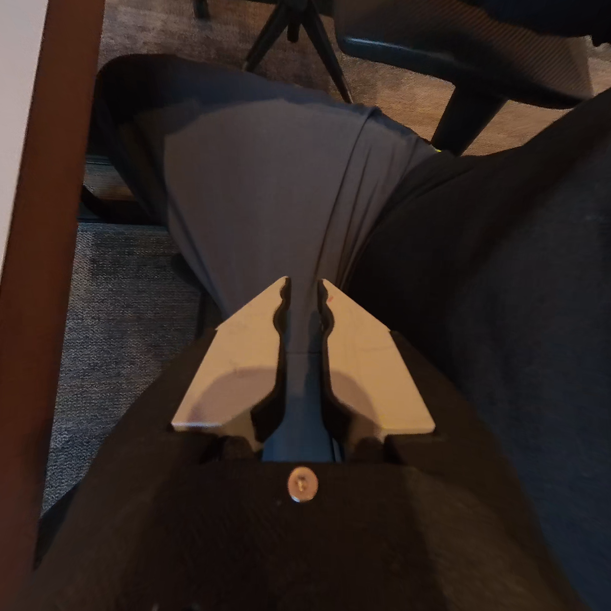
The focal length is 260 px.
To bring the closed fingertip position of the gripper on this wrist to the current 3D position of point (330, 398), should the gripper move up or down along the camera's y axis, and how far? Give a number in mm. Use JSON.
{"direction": "down", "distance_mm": 41}

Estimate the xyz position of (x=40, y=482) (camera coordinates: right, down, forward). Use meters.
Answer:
(-0.103, 0.069, 0.100)

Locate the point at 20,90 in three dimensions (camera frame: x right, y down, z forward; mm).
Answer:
(-110, -83, 99)

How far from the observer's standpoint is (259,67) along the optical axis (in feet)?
2.967

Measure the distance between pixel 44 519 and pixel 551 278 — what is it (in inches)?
11.44

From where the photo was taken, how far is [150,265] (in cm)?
73.0

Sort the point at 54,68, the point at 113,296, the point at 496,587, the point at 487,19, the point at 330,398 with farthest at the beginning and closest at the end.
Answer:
the point at 113,296
the point at 487,19
the point at 54,68
the point at 330,398
the point at 496,587

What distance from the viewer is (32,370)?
0.095m

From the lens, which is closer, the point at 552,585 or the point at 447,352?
the point at 552,585

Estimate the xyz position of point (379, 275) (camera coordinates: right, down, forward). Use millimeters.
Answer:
(52, -21, 181)

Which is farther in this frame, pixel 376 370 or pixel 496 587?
pixel 376 370

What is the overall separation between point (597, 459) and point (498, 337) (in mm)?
48

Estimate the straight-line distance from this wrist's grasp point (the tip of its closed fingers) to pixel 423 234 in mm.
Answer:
85

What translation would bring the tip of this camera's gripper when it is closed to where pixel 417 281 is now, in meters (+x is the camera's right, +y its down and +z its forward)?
(0.068, 0.000, 0.003)

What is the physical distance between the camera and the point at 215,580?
0.128 ft

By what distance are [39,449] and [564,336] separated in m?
0.207

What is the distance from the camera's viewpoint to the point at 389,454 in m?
0.061

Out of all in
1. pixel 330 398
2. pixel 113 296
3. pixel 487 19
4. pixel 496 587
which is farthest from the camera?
pixel 113 296

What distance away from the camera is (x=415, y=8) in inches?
7.92

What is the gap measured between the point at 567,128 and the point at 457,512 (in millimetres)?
192

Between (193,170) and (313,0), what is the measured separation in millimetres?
983

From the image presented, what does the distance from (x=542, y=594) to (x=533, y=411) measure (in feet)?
0.271

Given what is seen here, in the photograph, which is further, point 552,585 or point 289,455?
point 289,455

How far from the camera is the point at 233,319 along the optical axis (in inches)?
3.94

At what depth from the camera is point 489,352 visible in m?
0.115

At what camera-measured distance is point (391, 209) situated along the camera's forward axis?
0.705ft

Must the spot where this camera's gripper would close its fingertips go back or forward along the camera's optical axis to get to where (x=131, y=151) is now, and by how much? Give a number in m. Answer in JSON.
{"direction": "forward", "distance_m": 0.071}
